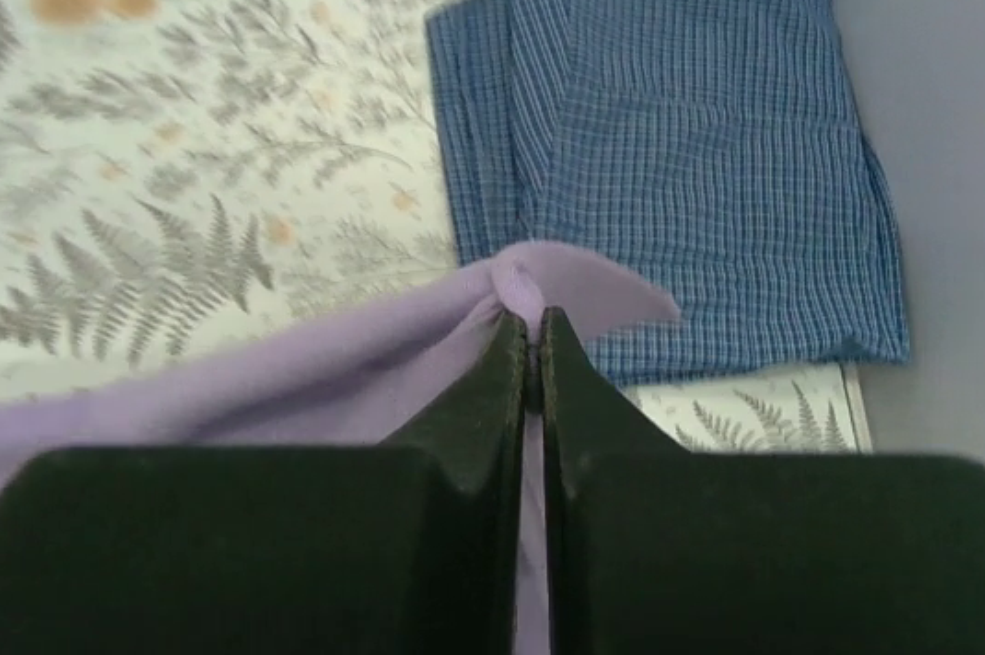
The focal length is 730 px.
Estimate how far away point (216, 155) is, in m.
0.453
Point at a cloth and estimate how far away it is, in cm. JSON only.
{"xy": [645, 107], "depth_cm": 49.3}
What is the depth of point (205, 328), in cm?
41.9
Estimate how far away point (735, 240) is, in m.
0.476
